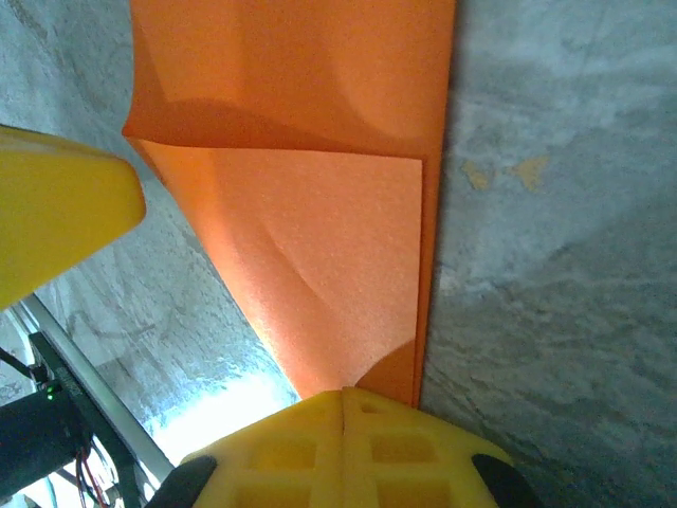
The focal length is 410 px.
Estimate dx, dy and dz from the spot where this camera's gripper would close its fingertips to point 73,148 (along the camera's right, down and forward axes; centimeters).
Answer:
(-6.7, -6.2, 0.8)

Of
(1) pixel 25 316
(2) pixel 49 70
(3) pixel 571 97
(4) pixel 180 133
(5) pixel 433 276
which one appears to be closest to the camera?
(3) pixel 571 97

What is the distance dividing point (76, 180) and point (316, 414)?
0.070m

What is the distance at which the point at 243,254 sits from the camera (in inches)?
3.94

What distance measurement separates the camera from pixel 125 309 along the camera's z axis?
7.48 inches

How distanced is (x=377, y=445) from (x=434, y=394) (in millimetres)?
14

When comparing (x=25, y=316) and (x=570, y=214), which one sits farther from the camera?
(x=25, y=316)

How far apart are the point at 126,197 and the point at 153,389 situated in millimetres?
128

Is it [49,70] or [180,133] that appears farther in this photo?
[49,70]

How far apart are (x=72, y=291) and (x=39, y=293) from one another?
113 millimetres

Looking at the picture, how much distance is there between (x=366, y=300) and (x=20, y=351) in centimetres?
57.3

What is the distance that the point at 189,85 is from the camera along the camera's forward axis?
0.330 ft

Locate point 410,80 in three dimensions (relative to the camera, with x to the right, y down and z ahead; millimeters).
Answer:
(11, -26, 62)

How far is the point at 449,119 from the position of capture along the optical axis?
6.1 cm

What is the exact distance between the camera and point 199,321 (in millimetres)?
138

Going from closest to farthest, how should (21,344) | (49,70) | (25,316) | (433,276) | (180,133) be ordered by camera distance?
(433,276), (180,133), (49,70), (25,316), (21,344)

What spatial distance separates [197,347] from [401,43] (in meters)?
0.121

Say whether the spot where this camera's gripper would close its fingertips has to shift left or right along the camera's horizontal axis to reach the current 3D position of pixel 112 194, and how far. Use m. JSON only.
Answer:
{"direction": "left", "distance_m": 0.053}

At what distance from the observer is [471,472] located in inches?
2.31

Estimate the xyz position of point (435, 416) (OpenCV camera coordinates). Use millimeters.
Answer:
(18, 31, 78)

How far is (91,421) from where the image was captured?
0.932ft

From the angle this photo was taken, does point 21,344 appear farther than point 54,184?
Yes

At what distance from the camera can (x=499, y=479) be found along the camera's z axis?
57 mm

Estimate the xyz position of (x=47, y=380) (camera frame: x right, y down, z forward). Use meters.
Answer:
(-0.260, 0.112, 0.363)

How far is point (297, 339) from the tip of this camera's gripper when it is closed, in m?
0.019

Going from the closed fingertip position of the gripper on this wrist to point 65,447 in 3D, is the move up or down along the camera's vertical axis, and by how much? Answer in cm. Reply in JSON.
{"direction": "down", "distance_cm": 10.8}

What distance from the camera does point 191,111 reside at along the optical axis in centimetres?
10.3
